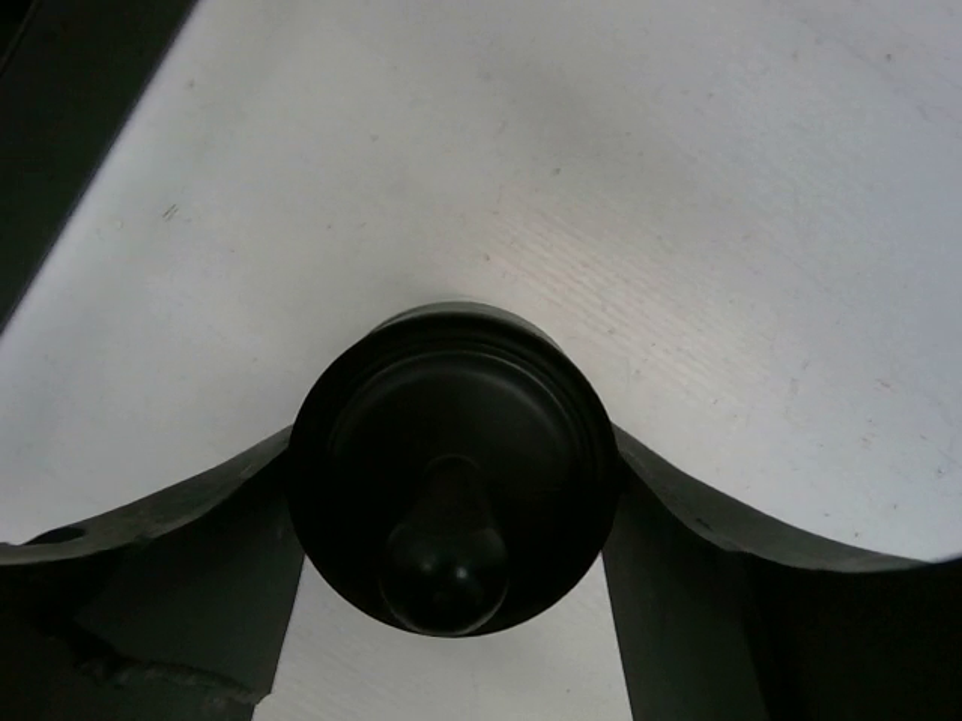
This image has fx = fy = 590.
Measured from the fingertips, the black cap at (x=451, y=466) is 0.05 metres away.
